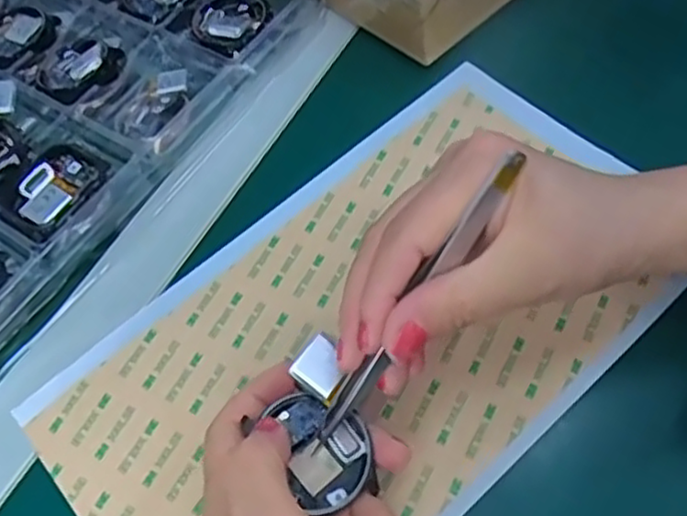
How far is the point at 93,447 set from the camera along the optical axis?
0.31 m

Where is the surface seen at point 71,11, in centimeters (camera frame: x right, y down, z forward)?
(-17.2, -15.5, 44.9)

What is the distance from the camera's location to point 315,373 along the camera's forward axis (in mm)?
265

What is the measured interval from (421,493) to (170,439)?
4.41 inches

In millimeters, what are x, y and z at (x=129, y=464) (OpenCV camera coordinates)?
(-93, 89, 309)

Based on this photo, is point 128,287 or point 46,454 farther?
point 128,287

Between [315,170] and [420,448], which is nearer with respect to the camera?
[420,448]

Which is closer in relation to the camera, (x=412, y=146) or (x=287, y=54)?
(x=412, y=146)

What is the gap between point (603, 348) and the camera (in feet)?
1.03

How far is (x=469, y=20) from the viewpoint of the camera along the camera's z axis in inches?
15.56

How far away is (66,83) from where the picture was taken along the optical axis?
0.41 meters

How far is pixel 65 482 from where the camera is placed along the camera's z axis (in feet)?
1.01

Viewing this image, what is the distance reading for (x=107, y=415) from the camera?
321mm

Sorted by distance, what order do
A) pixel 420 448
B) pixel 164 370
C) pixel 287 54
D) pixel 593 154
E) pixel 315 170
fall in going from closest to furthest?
pixel 420 448 < pixel 164 370 < pixel 593 154 < pixel 287 54 < pixel 315 170

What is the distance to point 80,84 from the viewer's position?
1.327 feet

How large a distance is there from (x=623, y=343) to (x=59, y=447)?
253 millimetres

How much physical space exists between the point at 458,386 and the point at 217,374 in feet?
0.36

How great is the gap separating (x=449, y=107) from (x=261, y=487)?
0.795 ft

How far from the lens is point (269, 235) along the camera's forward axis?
363 millimetres

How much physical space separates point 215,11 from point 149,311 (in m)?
0.20

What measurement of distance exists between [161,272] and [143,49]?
5.39 inches

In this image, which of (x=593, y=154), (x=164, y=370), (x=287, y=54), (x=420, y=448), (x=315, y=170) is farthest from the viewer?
(x=315, y=170)

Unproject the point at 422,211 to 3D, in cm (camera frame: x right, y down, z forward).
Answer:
(2.6, -1.6, 23.8)
